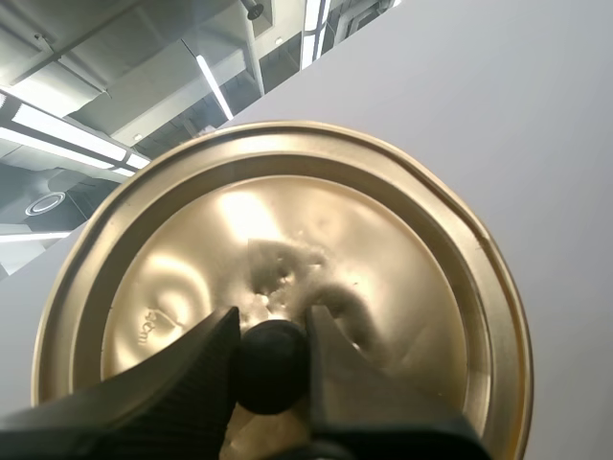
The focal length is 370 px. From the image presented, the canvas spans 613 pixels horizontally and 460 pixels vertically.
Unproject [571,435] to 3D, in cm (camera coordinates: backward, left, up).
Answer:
(-29.9, -20.9, -16.8)

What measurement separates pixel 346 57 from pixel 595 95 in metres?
0.259

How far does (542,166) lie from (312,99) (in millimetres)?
236

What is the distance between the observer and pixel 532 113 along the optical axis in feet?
1.249

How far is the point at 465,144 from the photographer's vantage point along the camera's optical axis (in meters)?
0.375

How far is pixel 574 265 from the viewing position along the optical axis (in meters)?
0.336

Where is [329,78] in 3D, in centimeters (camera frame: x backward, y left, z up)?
(-38.1, -1.7, 15.3)

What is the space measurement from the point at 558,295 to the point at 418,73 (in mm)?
254

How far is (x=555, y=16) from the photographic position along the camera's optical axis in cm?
39.8

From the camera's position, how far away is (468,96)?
15.24 inches

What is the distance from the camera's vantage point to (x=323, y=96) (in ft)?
1.236

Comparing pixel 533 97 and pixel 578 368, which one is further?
pixel 533 97

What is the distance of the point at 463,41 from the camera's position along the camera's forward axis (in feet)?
1.280

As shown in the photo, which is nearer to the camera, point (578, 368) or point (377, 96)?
point (578, 368)

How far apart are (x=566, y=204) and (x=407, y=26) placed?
0.241 meters

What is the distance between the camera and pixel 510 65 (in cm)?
39.2

